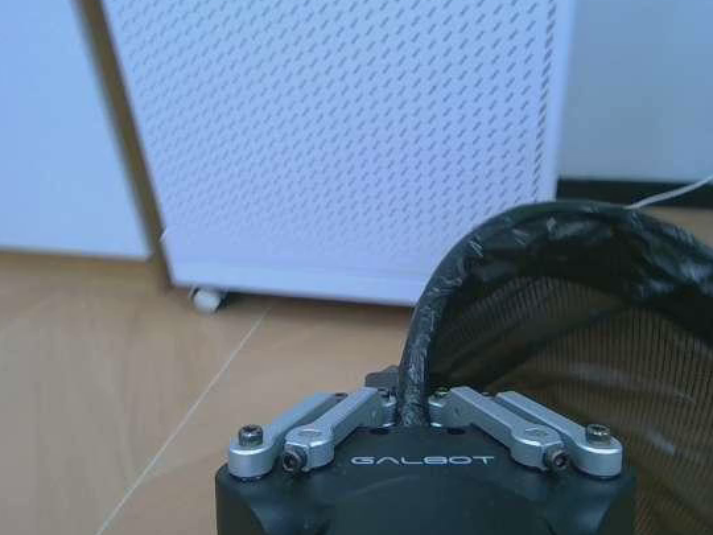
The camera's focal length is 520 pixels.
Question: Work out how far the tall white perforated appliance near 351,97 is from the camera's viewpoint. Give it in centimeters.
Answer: In camera coordinates, the tall white perforated appliance near 351,97 has a depth of 60.4 centimeters.

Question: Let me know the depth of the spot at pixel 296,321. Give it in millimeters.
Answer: Seen from the camera, the spot at pixel 296,321 lies at a depth of 809 millimeters.

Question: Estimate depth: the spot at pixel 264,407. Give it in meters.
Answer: The z-distance from the camera to the spot at pixel 264,407 is 0.652 meters.

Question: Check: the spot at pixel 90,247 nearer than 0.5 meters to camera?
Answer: no

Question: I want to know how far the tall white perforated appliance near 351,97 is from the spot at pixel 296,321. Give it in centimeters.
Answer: The spot at pixel 296,321 lies at a distance from the tall white perforated appliance near 351,97 of about 35.9 centimeters.

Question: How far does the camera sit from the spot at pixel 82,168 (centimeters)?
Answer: The spot at pixel 82,168 lies at roughly 80.4 centimeters from the camera.

